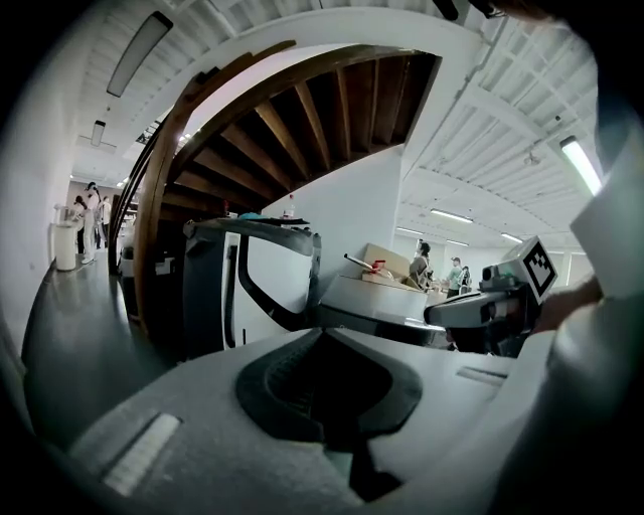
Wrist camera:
Query: Less than 4 m between the lens and point x=391, y=205? Answer yes or no.
Result: Yes
Query: Tell me the distance between point x=435, y=248 and point x=428, y=199. Measure in metres.
Result: 3.74 m
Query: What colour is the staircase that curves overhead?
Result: The staircase is brown.
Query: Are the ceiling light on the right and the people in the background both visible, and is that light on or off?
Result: Yes, both are visible, and the ceiling light on the right is on.
Query: I need to know which of the white machine at x=256, y=286 and point x=361, y=202 is farther from the camera.
Result: Point x=361, y=202
Query: Straight-line distance, point x=365, y=241 to the white machine at x=256, y=286 in metres?
Result: 1.55 m
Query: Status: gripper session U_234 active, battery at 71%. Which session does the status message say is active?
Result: The active gripper session is U_234.
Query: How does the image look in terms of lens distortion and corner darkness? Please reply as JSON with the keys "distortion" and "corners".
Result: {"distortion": "strong fisheye curve", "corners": "dark"}
